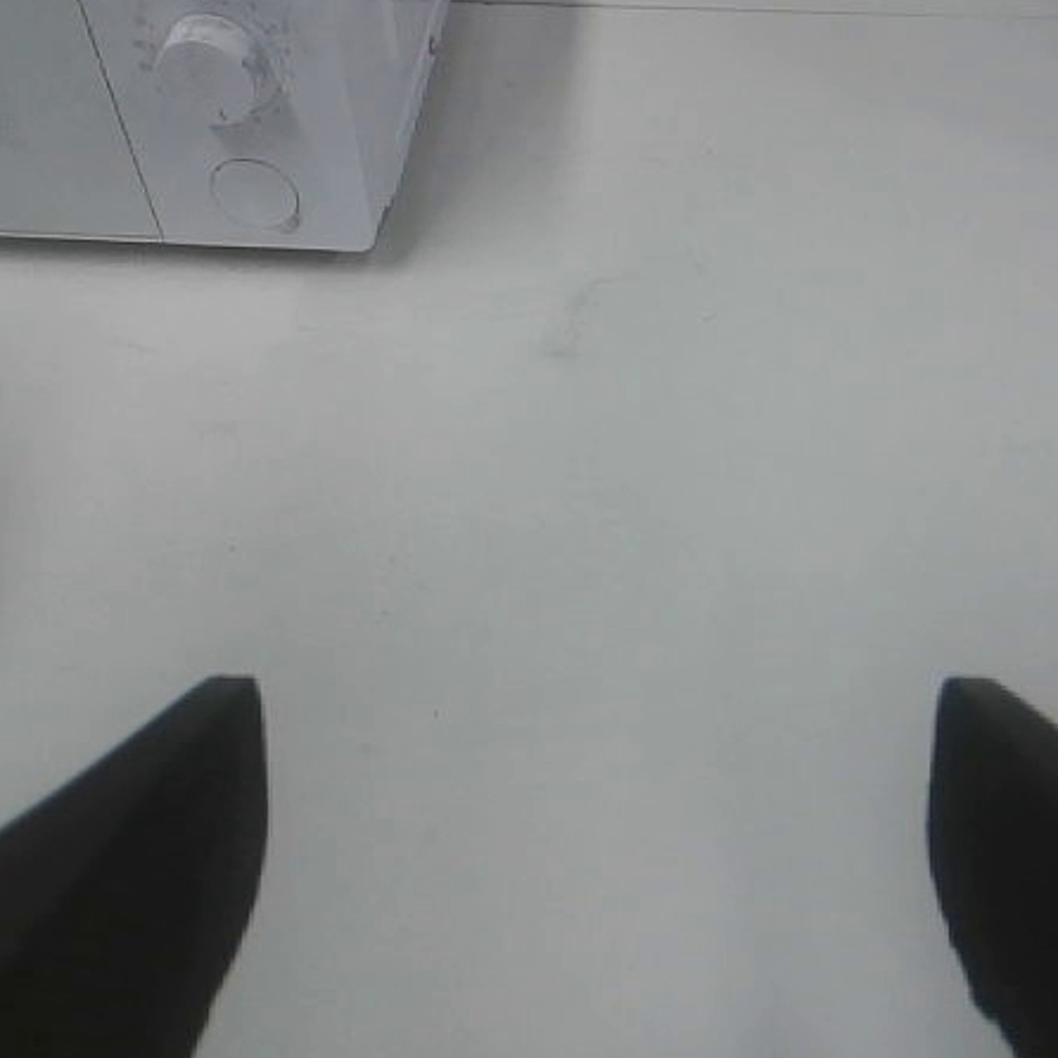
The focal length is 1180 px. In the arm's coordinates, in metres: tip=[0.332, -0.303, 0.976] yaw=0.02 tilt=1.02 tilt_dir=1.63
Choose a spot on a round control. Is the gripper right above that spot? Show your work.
Round control: pixel (214, 62)
Where the gripper would land: below the image
Offset right in the image ~ -0.143 m
Offset up in the image ~ 0.331 m
Image right, in the arm's axes = (cos(yaw), sin(yaw)) = (cos(0.02), sin(0.02)) = (1.000, 0.020)
Image up, in the arm's axes = (-sin(yaw), cos(yaw)) = (-0.020, 1.000)
Move = offset right * image right + offset up * image up = -0.143 * (1.000, 0.020) + 0.331 * (-0.020, 1.000) = (-0.150, 0.328) m
Target = tip + move = (0.332, -0.303) + (-0.150, 0.328) = (0.182, 0.025) m
Distance to move = sqrt((-0.150)**2 + 0.328**2) = 0.361 m
Lined up (within 0.02 m)? 0.361 >= 0.02, so no
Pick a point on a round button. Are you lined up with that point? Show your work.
Round button: pixel (257, 198)
Where the gripper would land: below the image
Offset right in the image ~ -0.150 m
Offset up in the image ~ 0.343 m
Image right, in the arm's axes = (cos(yaw), sin(yaw)) = (cos(0.02), sin(0.02)) = (1.000, 0.020)
Image up, in the arm's axes = (-sin(yaw), cos(yaw)) = (-0.020, 1.000)
Move = offset right * image right + offset up * image up = -0.150 * (1.000, 0.020) + 0.343 * (-0.020, 1.000) = (-0.157, 0.340) m
Target = tip + move = (0.332, -0.303) + (-0.157, 0.340) = (0.175, 0.037) m
Distance to move = sqrt((-0.157)**2 + 0.340**2) = 0.374 m
Lined up (within 0.02 m)? 0.374 >= 0.02, so no
